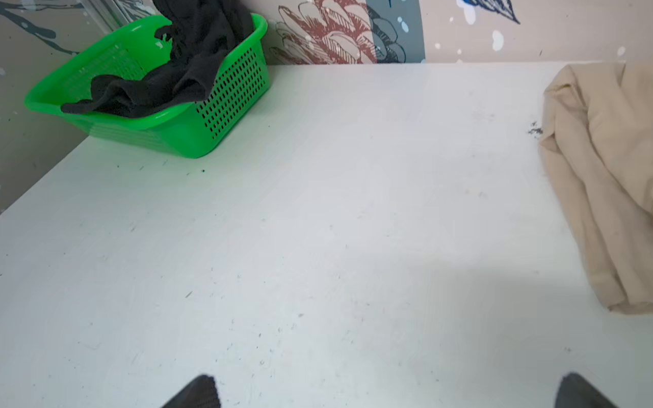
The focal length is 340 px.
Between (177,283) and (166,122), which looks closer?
(177,283)

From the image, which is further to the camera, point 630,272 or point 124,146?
point 124,146

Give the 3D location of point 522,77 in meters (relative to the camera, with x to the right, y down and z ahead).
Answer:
(0.272, -0.165, 0.432)

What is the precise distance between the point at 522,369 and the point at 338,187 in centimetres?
26.5

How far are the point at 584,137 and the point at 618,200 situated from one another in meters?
0.081

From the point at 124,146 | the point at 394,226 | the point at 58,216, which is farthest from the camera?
the point at 124,146

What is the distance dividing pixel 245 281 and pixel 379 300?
15.0cm

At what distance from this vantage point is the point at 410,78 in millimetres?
516

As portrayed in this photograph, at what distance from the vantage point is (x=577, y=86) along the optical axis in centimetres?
35.3

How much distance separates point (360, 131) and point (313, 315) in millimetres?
247

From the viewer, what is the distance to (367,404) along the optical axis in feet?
0.896

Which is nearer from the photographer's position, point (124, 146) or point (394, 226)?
point (394, 226)

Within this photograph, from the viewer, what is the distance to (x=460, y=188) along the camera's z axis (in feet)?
1.186

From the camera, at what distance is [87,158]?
2.190ft

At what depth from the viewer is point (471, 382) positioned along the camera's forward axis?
0.252 meters

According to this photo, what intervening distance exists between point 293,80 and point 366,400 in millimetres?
497

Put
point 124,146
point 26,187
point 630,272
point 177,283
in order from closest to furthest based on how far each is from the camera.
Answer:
1. point 630,272
2. point 177,283
3. point 124,146
4. point 26,187

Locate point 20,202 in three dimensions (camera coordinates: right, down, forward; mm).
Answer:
(-474, -3, 645)

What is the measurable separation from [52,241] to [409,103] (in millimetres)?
525

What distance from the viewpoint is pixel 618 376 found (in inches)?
8.52

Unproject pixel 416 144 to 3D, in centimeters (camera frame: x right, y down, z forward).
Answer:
(11.7, -7.1, 42.4)

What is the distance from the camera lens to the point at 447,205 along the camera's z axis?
35.4 cm

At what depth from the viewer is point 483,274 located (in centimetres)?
29.6
